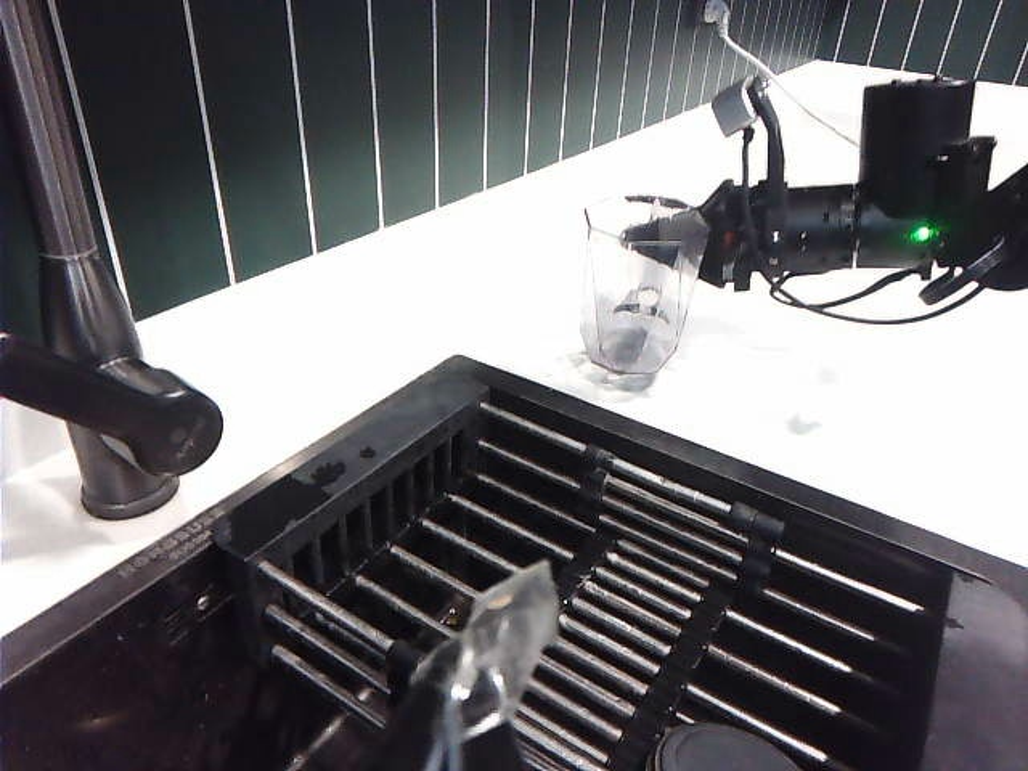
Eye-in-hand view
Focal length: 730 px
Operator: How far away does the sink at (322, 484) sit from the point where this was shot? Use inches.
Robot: About 16.3 in from the camera.
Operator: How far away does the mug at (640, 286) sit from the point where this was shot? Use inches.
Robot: About 18.3 in from the camera.
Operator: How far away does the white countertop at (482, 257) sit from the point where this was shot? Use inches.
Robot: About 29.3 in from the camera.
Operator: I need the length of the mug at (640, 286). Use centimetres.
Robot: It's 12.2 cm long.
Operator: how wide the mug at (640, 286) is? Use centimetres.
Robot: I'd estimate 7.1 cm.
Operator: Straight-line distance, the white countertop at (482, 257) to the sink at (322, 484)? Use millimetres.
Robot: It comes to 387 mm.
